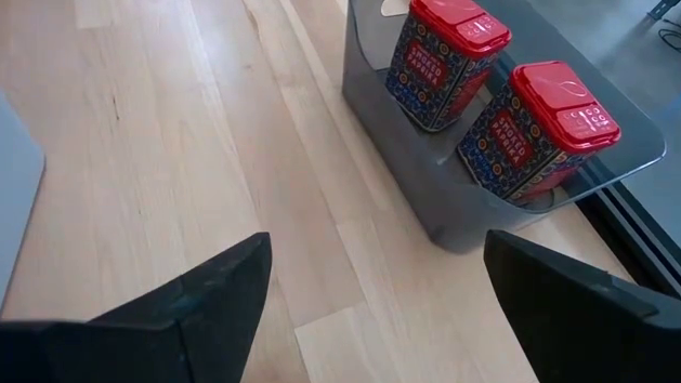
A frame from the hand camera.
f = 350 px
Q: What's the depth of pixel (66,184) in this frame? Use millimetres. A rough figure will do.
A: ~223 mm.
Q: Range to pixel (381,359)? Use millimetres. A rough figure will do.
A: ~201 mm.
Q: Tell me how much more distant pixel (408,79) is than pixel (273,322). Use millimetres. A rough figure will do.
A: ~75 mm.
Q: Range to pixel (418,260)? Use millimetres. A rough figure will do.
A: ~236 mm.
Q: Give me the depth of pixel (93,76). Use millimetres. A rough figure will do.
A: ~270 mm.
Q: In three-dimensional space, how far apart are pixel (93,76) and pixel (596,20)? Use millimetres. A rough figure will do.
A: ~2754 mm.
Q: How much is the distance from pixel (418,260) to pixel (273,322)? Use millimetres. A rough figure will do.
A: ~101 mm.
